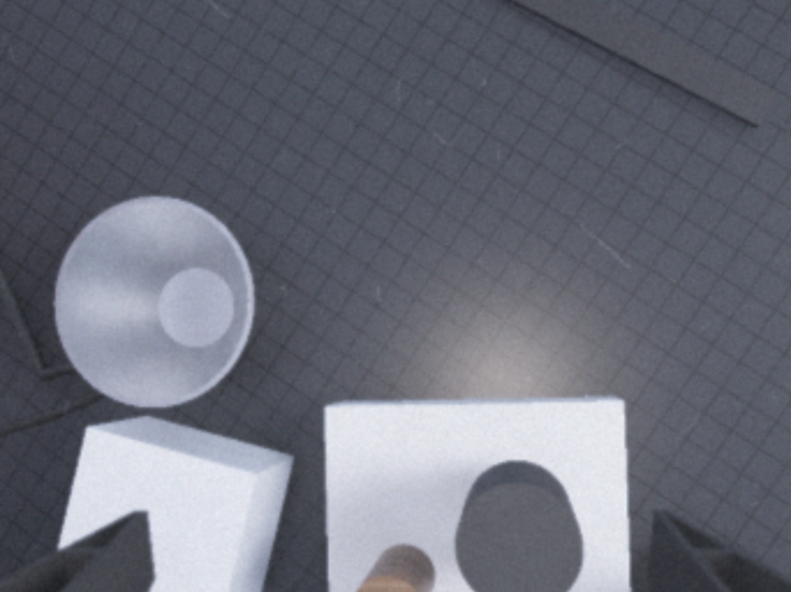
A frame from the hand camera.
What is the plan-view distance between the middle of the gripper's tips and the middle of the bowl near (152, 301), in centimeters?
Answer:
13.1
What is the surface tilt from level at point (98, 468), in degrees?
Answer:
0
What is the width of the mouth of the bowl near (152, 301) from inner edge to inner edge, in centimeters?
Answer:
7.8
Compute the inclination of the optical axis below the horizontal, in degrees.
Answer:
80
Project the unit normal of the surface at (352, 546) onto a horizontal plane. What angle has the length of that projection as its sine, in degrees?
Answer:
0
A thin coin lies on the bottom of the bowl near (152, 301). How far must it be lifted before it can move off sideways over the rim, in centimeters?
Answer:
3.9
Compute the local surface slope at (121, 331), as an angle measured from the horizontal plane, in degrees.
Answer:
60
